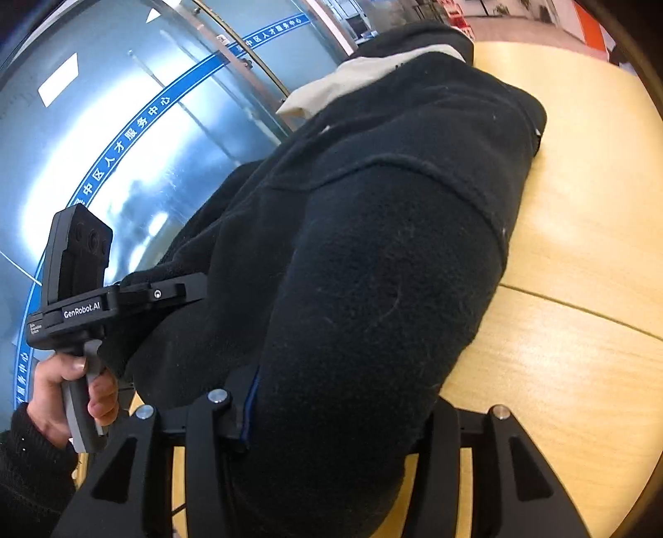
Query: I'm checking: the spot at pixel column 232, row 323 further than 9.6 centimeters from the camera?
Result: Yes.
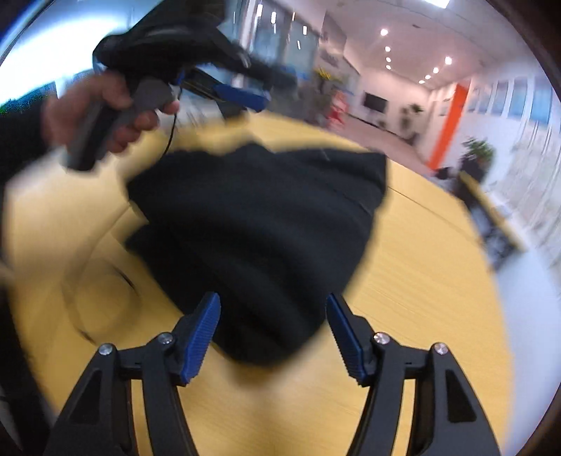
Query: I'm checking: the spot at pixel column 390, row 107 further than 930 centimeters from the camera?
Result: No.
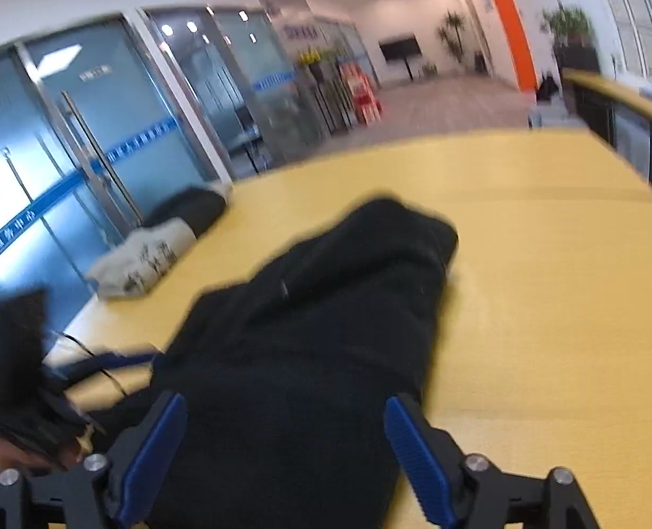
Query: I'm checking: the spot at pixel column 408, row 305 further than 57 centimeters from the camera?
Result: No.
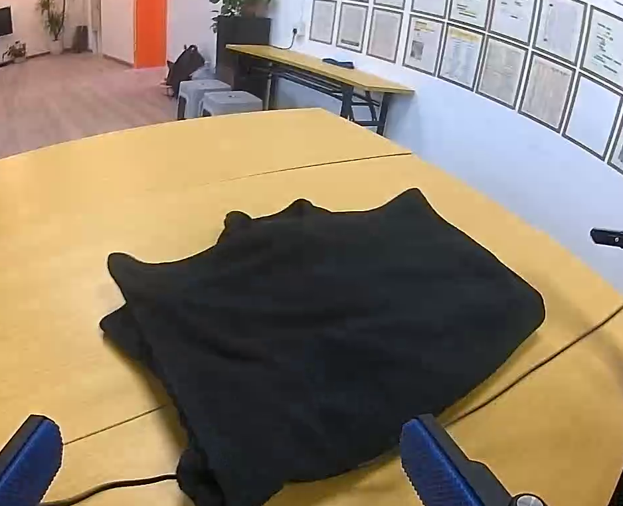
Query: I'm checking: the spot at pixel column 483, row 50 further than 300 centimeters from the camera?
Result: No.
